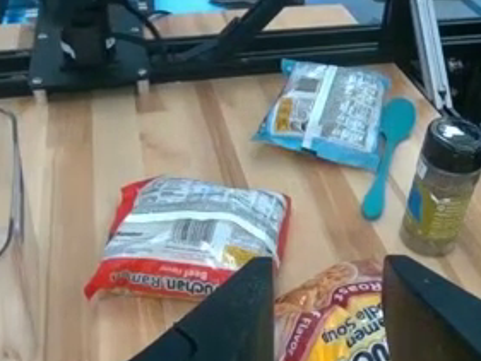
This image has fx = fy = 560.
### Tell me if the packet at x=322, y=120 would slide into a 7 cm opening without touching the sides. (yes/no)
no

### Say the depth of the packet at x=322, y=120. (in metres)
0.517 m

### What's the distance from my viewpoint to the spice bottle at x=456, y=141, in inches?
15.1 in

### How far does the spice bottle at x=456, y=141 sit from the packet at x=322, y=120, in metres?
0.161 m

